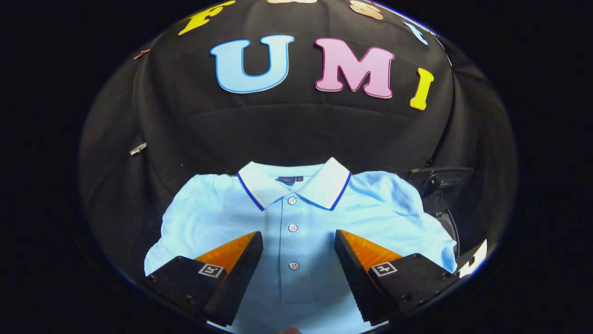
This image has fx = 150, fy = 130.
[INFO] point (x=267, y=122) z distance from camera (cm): 61
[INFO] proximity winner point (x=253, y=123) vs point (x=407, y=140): point (x=253, y=123)
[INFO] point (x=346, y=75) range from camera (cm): 48
